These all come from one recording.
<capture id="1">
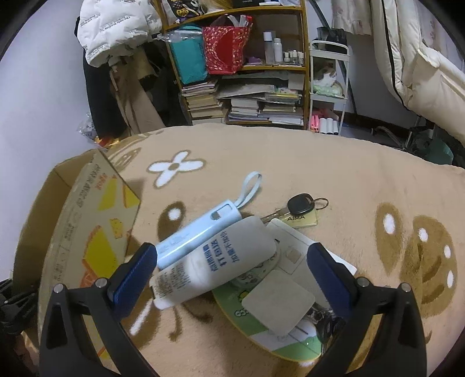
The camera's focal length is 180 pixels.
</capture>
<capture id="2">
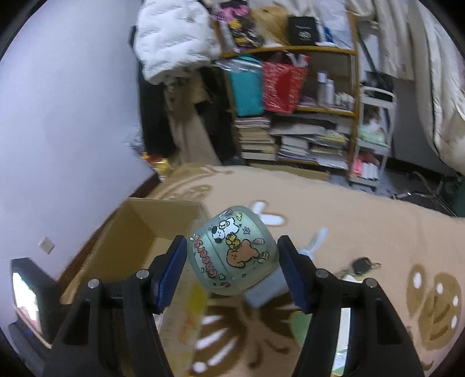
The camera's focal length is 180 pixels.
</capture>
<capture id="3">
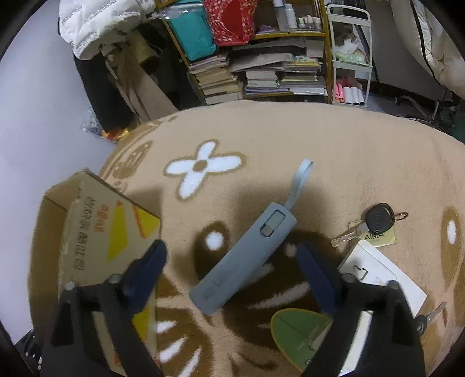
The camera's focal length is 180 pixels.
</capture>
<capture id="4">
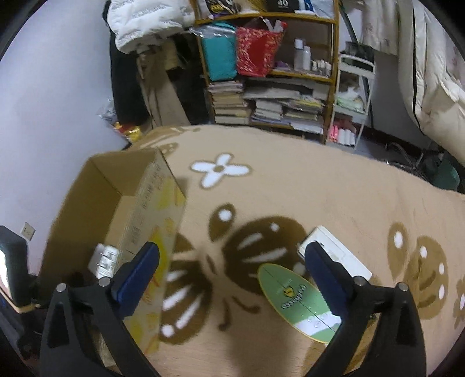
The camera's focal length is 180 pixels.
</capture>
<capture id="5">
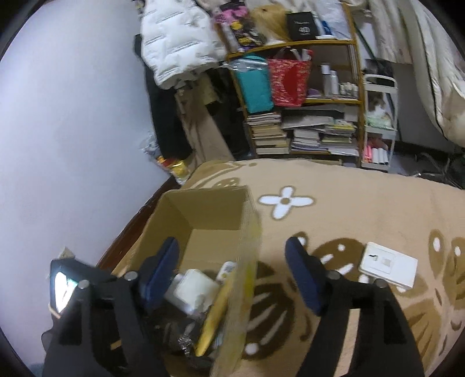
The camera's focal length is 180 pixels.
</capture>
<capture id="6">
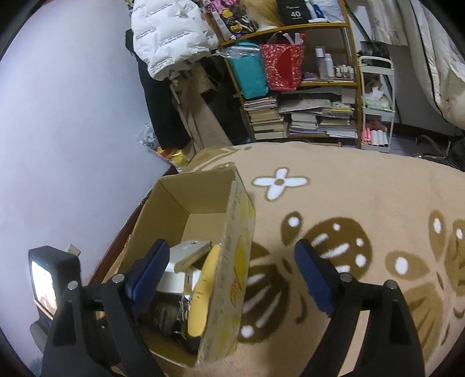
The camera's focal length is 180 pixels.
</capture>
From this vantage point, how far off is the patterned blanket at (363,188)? That's 26.3 centimeters.
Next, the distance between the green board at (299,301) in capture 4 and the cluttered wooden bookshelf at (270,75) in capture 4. It's about 94.8 centimeters.
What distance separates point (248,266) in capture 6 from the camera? I'd say 24.7 centimeters.
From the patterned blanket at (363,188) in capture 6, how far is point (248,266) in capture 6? That's roughly 24.4 centimeters.
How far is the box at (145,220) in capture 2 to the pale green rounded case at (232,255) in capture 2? About 23.1 centimeters apart.
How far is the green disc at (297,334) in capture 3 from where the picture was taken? I'd say 10.3 centimeters.
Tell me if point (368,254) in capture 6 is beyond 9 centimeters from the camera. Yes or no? Yes
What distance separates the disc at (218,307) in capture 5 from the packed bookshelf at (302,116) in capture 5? Straight line: 102.3 centimeters.
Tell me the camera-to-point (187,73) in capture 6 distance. 80.3 centimeters or so.
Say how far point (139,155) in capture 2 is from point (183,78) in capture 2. Somewhere around 60.4 centimeters.
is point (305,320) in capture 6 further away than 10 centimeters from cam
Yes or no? Yes
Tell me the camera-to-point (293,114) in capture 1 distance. Estimated at 88.5 centimeters.
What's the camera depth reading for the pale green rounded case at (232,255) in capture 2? Approximately 10.3 centimeters.
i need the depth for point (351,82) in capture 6 Maybe 61.3 centimeters.
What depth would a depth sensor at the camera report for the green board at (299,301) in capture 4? That's 16.8 centimeters.
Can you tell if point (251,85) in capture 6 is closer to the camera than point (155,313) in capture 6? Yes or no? No
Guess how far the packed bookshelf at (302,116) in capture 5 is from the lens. Around 91.2 centimeters.
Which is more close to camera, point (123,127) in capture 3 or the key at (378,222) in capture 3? It's the key at (378,222) in capture 3.
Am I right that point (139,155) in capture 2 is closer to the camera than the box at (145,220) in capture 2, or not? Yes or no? No
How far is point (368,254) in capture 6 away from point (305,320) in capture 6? approx 12.8 centimeters
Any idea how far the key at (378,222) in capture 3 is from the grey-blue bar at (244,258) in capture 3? Close to 12.1 centimeters.
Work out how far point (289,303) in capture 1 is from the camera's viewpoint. 12.1 centimeters.
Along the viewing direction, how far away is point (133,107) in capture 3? 77.0 centimeters from the camera.
